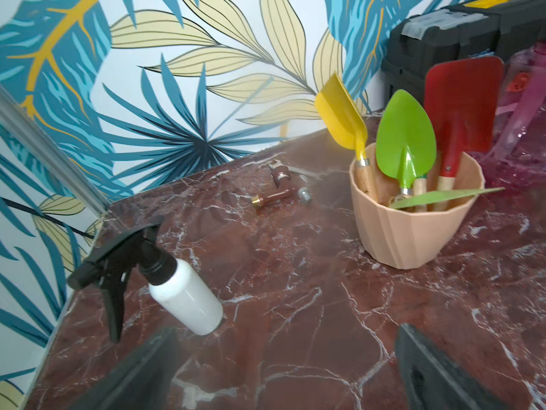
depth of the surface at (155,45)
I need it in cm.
Roughly 47.0 centimeters.
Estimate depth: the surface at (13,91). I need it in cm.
I'd estimate 46.7 centimeters.
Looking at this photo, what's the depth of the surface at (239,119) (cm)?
58.8 centimeters, roughly.
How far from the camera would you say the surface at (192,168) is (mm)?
I'd say 638 millimeters.
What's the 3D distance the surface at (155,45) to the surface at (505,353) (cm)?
It's about 69.5 centimeters.
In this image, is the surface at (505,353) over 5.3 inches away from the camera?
Yes
